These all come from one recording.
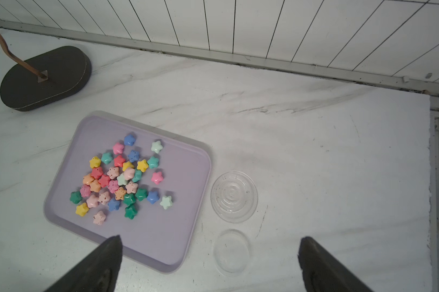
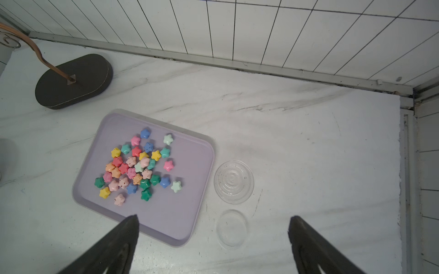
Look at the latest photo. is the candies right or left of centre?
left

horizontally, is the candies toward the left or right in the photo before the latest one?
left

